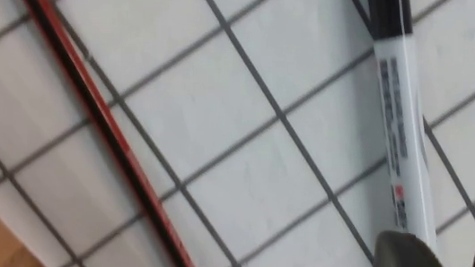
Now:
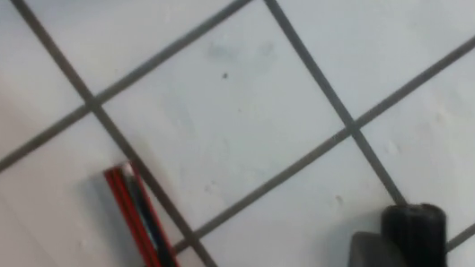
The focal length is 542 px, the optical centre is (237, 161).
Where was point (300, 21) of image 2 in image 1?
out of view
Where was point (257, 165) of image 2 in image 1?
out of view
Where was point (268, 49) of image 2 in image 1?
out of view
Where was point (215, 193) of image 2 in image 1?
out of view
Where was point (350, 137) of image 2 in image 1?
out of view
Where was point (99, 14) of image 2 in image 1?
out of view
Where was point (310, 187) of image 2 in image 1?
out of view
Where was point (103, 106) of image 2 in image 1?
out of view
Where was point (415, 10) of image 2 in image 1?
out of view
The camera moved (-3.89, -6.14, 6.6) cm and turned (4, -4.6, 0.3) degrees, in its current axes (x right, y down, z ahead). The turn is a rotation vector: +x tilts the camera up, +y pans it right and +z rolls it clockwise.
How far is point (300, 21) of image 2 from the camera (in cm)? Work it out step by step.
Same point in image 1: out of view, so can't triangulate
Estimated depth ≈ 13.0 cm
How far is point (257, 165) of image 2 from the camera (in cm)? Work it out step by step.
Same point in image 1: out of view, so can't triangulate
Estimated depth ≈ 13.3 cm
